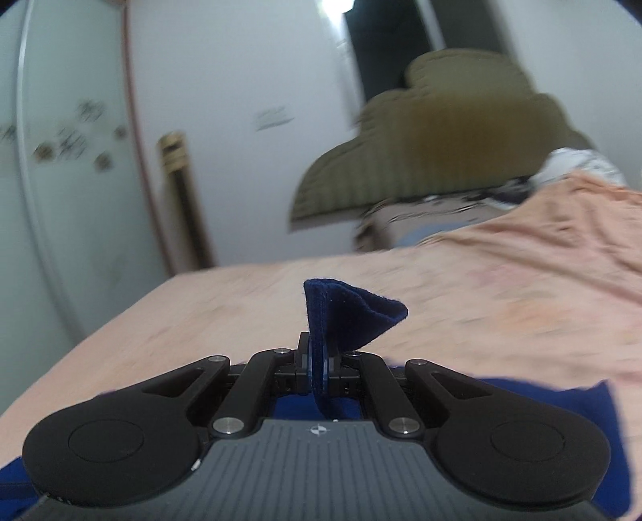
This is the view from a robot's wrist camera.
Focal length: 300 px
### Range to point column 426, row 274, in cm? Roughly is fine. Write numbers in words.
Fifty-one centimetres

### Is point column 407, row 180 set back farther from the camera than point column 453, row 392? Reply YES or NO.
YES

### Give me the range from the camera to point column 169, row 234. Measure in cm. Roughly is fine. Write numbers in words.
One hundred fifty-one centimetres

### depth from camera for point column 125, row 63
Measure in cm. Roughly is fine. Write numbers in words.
One hundred thirteen centimetres

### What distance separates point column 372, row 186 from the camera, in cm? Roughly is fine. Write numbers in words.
One hundred thirty-nine centimetres

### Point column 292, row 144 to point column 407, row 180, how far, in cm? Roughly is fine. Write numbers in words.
Fifty-nine centimetres

